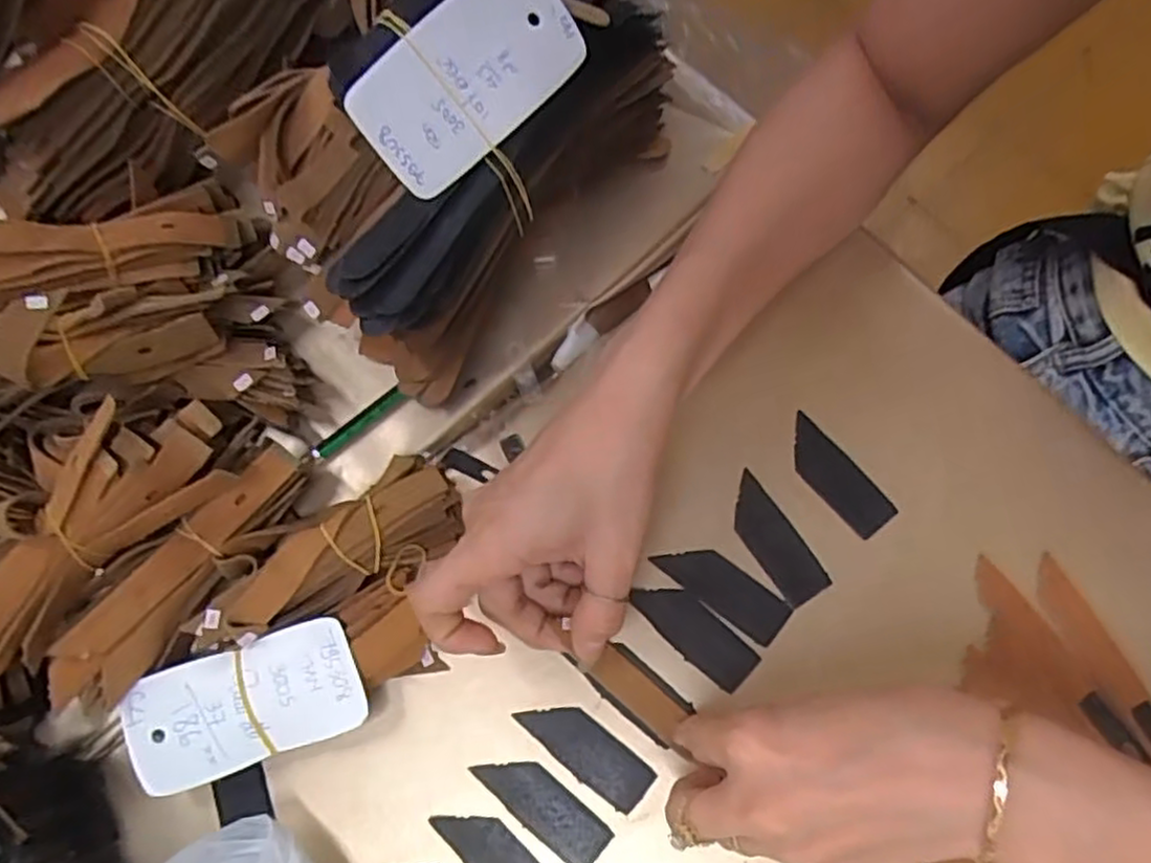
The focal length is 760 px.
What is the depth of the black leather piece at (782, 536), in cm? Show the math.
Opposite edges: (743, 473), (827, 588)
Real size ≈ 6.7 cm
Size in pixels = √((827 − 743)² + (588 − 473)²) = 142 px
Depth = focal length × real size ÷ size in pixels = 760 × 6.7 ÷ 142 = 35.9 cm
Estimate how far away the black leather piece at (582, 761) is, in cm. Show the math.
Opposite edges: (517, 713), (634, 809)
Real size ≈ 6.8 cm
Size in pixels = √((634 − 517)² + (809 − 713)²) = 151 px
Depth = focal length × real size ÷ size in pixels = 760 × 6.8 ÷ 151 = 34.2 cm
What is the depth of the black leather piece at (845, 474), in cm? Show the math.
Opposite edges: (796, 414), (897, 515)
Real size ≈ 6.8 cm
Size in pixels = √((897 − 796)² + (515 − 414)²) = 143 px
Depth = focal length × real size ÷ size in pixels = 760 × 6.8 ÷ 143 = 36.1 cm
